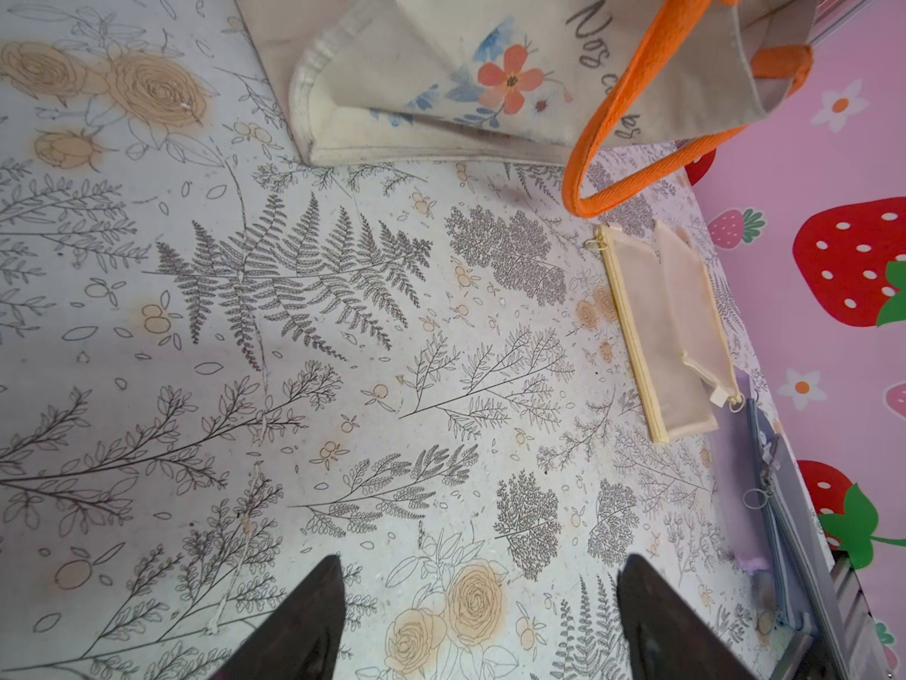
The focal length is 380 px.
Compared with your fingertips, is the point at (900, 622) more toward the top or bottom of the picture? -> The point at (900, 622) is nearer the bottom of the picture than the fingertips.
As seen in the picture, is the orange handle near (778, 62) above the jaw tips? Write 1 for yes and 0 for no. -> 1.
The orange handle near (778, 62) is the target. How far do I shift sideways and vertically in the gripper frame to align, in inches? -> You'd move 7.5 in to the right and 5.3 in up.
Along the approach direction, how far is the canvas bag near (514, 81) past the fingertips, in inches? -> It's 8.5 in.
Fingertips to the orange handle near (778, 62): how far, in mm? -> About 335 mm from the orange handle near (778, 62).
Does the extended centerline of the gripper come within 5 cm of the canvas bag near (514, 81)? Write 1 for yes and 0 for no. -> 0
